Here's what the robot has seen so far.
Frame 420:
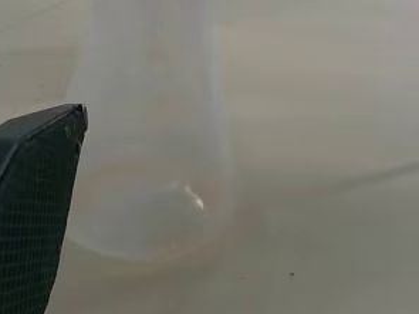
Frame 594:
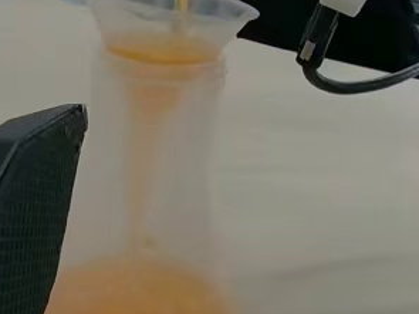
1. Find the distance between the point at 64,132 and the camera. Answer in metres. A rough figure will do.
0.09 m
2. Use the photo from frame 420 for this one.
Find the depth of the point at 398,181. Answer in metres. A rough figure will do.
0.30 m
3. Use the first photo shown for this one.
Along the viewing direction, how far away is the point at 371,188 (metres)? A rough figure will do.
0.29 m
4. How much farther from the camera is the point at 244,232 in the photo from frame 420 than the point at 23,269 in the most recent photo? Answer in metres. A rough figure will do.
0.18 m
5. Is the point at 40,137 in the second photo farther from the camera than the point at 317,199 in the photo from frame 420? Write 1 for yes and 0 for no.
0
